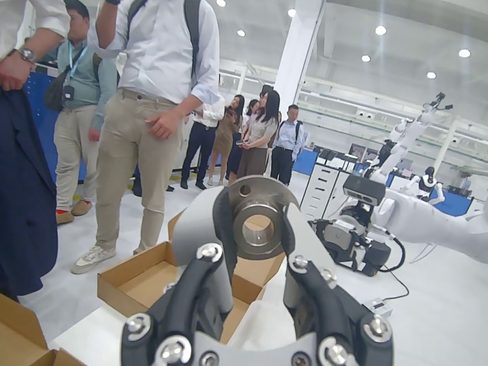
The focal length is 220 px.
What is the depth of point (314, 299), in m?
0.08
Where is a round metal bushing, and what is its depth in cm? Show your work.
Location: (258, 196)
Edges: (260, 176), (271, 257)
Apparent span = √((271 − 260)² + (257 − 176)²) = 82 px
True span ≈ 5.1 cm
Depth = focal length × true span / apparent span = 220 × 5.1 / 82 = 13.7 cm
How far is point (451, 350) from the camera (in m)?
1.38
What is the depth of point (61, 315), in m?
1.02
